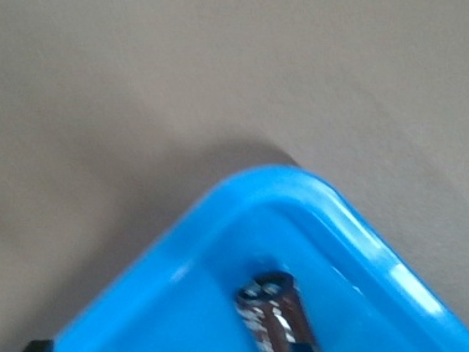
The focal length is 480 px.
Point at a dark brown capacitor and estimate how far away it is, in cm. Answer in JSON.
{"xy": [269, 309], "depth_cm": 20.8}
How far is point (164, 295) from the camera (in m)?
0.229
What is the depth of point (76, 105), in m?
0.213
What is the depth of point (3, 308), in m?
0.235
